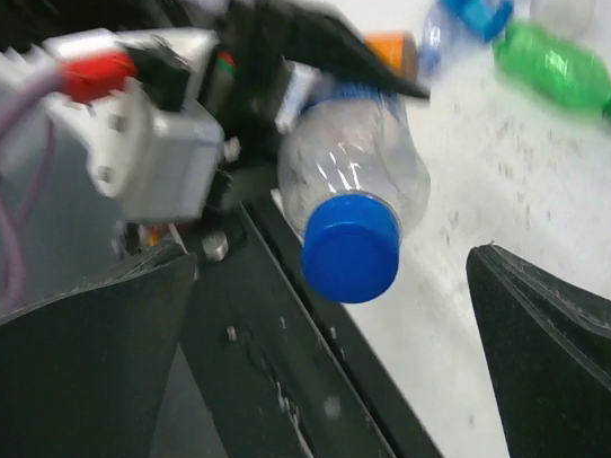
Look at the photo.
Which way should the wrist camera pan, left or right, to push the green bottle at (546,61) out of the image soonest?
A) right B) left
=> B
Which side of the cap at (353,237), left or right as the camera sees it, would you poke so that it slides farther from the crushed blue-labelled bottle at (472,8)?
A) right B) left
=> A
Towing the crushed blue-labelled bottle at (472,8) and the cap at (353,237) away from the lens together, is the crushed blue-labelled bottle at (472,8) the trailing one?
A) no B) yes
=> A
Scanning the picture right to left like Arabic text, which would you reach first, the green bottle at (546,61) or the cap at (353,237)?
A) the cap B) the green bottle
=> B
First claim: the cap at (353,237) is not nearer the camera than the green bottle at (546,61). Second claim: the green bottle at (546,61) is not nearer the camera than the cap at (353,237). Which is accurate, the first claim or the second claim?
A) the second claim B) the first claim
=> A
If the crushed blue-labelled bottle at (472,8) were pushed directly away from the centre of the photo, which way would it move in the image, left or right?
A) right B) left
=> A
